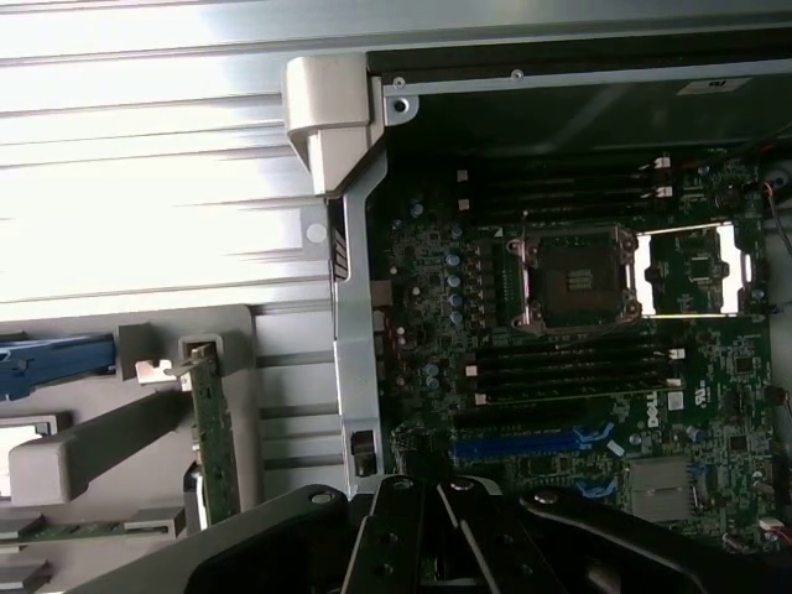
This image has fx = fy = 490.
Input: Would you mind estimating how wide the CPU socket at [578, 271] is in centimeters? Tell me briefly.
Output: I'd say 8.1 cm.
